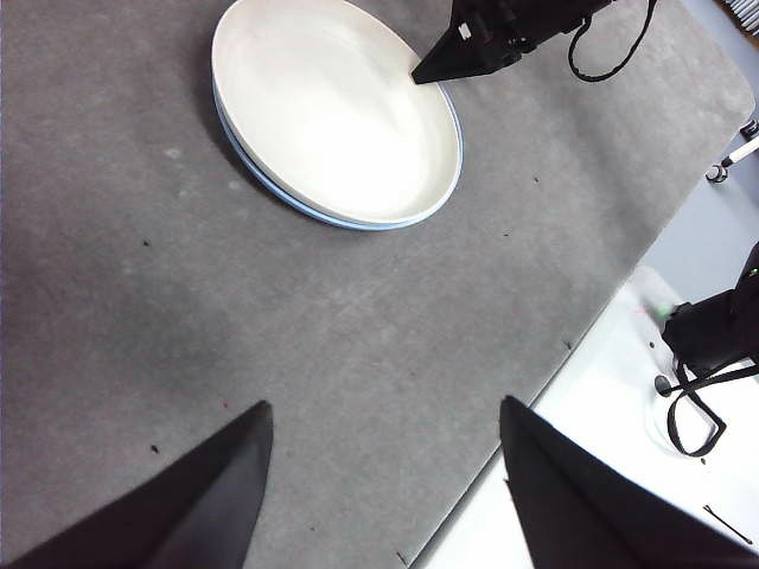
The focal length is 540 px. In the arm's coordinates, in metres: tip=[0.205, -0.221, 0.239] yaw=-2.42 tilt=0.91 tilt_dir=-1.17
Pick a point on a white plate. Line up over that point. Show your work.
White plate: pixel (338, 107)
Where the gripper would land: (242, 509)
Error right in the image ≈ 0.035 m
Error up in the image ≈ 0.301 m
Image right, in the arm's axes = (cos(yaw), sin(yaw)) = (cos(-2.42), sin(-2.42)) = (-0.751, -0.661)
Image up, in the arm's axes = (-sin(yaw), cos(yaw)) = (0.661, -0.751)
Move = error right * image right + error up * image up = 0.035 * (-0.751, -0.661) + 0.301 * (0.661, -0.751) = (0.173, -0.249) m
Target = tip + move = (0.205, -0.221) + (0.173, -0.249) = (0.378, -0.470) m
Distance to move = sqrt(0.173^2 + (-0.249)^2) = 0.303 m
Lined up before the move (within 0.02 m)? 0.303 >= 0.02, so no
